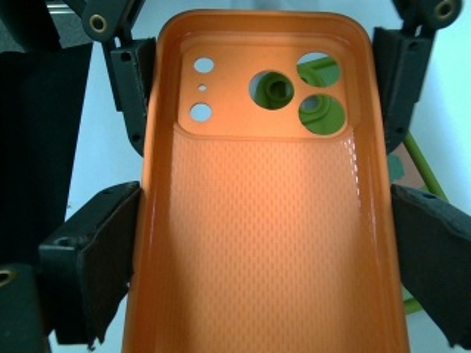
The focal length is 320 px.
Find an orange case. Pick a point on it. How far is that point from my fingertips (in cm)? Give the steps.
Where the fingertips would meet: at (256, 195), depth ≈ 11.2 cm
Orange case: at (267, 261), depth ≈ 8.6 cm
Forward = object depth − fingertip depth = 8.6 − 11.2 = -2.6 cm
Right of the fingertips ≈ 0.1 cm
Down from the fingertips ≈ 1.6 cm
Distance = √(forward² + right² + down²) = √((-2.6)² + 0.1² + 1.6²) = 3.1 cm
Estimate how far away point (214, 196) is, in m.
0.092
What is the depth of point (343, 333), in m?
0.081
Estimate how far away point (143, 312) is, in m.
0.080
